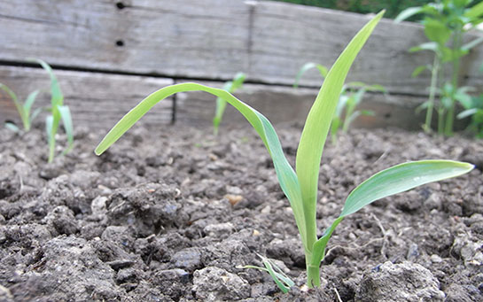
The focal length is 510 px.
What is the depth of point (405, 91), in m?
0.76
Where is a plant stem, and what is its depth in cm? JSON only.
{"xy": [454, 81], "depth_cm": 67.8}
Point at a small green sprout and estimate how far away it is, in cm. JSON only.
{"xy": [310, 157], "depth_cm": 22.1}
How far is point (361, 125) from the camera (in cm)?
72.9
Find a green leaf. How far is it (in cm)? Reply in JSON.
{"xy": [324, 119], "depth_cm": 21.5}
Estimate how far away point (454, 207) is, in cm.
34.5
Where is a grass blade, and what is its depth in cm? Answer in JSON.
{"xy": [401, 180], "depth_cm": 21.6}
